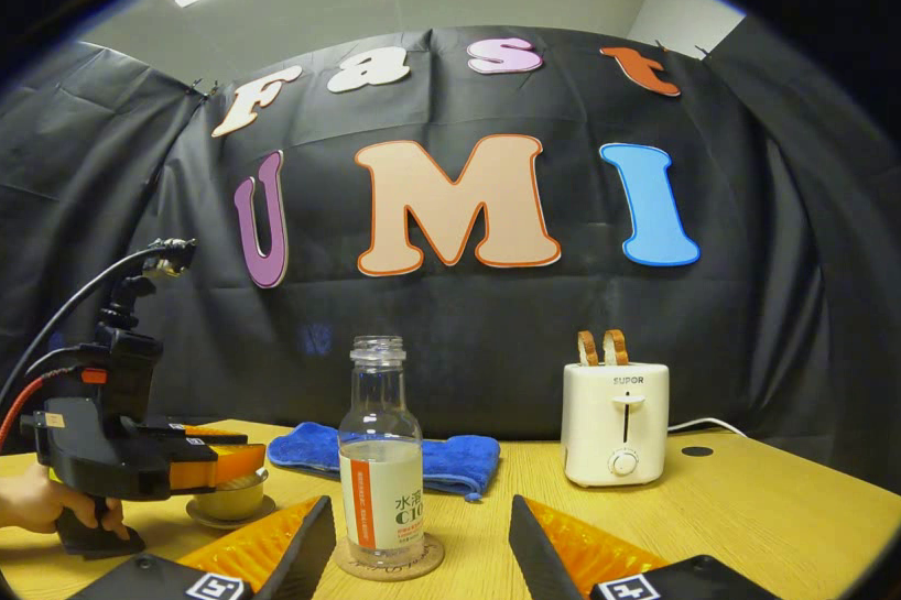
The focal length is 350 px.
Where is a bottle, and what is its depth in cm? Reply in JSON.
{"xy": [378, 434], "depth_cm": 23.5}
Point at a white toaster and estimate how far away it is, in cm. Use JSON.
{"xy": [612, 393], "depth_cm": 36.4}
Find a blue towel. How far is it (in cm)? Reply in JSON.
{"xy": [460, 459], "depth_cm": 45.6}
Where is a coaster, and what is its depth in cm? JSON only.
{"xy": [402, 571], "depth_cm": 23.4}
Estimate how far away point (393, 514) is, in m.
0.235
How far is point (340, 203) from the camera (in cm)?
65.2
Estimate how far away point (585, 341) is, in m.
0.458
